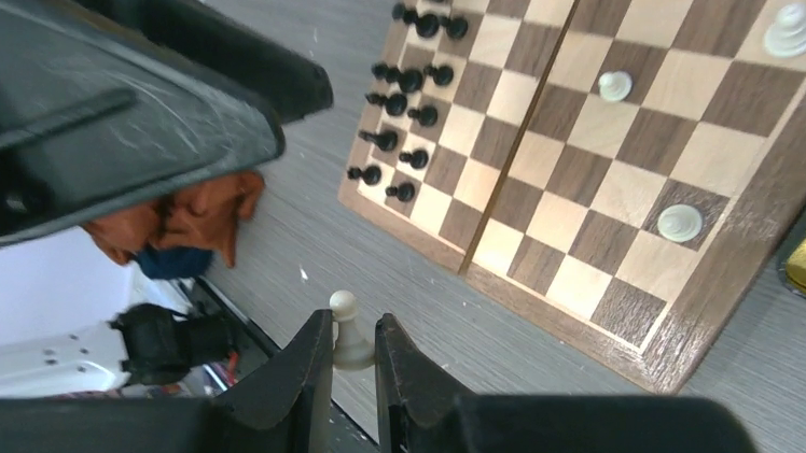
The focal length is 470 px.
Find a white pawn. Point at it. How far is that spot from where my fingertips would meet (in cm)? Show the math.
Where the fingertips would meet: at (352, 320), depth ≈ 14.9 cm
White pawn: at (352, 352), depth ≈ 14.5 cm
Forward = object depth - fingertip depth = 14.5 - 14.9 = -0.4 cm
Right of the fingertips ≈ 0.0 cm
Down from the fingertips ≈ 1.0 cm
Total distance = sqrt(forward^2 + right^2 + down^2) = sqrt((-0.4)^2 + 0.0^2 + 1.0^2) = 1.1 cm
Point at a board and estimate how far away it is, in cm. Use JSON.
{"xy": [574, 260], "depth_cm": 28.6}
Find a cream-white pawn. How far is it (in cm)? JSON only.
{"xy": [796, 27], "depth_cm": 20.7}
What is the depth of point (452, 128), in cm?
33.9
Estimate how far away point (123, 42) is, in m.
0.10
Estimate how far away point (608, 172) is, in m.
0.27
